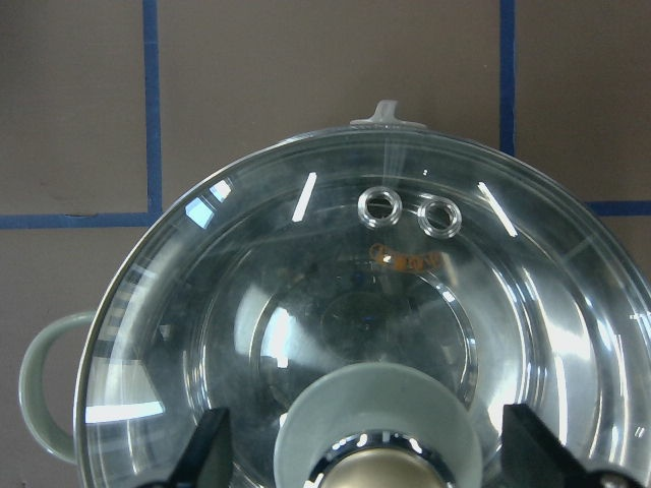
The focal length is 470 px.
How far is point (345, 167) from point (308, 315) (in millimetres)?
119

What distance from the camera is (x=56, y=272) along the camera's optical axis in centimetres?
33.2

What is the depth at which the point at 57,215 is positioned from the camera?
329 mm

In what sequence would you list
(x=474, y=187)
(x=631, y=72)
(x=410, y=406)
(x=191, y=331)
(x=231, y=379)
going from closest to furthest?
(x=410, y=406), (x=474, y=187), (x=191, y=331), (x=231, y=379), (x=631, y=72)

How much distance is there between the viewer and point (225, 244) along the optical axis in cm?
21.3

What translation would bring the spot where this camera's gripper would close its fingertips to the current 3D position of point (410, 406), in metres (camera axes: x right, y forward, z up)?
(0.014, -0.010, 0.007)

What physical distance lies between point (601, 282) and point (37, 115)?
359 mm

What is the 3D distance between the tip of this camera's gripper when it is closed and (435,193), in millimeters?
101

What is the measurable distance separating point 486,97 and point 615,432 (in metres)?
0.213

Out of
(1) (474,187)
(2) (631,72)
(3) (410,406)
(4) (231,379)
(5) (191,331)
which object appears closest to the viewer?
(3) (410,406)

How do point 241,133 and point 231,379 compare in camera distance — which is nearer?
point 231,379

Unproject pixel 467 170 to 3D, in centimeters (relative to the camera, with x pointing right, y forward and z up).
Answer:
(5.5, 19.2, 2.9)

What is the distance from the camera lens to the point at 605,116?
0.311 metres

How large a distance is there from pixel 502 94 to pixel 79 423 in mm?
303

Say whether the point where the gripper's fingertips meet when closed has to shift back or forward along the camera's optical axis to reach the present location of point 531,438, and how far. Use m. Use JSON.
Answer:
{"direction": "back", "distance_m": 0.036}

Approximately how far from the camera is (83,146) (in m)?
0.326

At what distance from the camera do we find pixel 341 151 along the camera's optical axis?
19.3 centimetres

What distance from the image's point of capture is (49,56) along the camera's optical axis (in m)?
0.325

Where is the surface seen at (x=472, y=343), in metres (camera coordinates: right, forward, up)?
(0.083, 0.279, -0.061)

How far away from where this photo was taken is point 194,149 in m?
0.323

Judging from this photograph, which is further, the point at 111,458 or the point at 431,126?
the point at 431,126

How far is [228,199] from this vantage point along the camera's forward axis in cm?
19.4

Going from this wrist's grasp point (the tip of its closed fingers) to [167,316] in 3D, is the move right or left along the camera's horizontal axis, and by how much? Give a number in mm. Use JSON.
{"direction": "left", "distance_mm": 84}

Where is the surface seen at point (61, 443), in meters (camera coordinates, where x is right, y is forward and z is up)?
(-0.122, 0.212, -0.092)

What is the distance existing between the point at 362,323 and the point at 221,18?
0.738ft

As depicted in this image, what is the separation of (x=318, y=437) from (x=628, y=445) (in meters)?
0.134

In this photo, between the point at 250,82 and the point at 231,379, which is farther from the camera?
the point at 250,82
